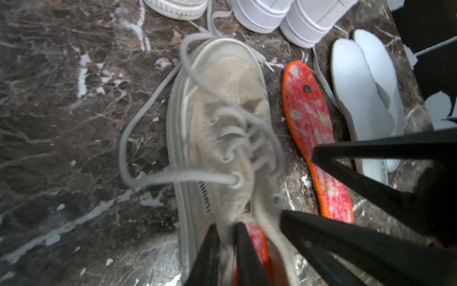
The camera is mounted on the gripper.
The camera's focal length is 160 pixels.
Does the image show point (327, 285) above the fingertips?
no
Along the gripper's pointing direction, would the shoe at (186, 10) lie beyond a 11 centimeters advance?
yes
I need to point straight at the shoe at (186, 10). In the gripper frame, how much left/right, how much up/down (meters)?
0.041 left, then 0.126 up
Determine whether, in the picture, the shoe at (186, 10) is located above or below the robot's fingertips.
above
